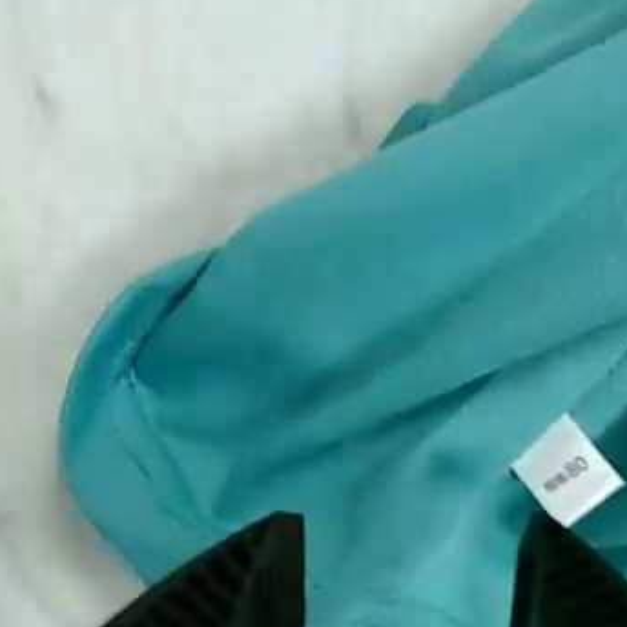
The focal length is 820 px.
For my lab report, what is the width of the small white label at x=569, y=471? 1.5 cm
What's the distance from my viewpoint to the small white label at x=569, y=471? 16.6 cm
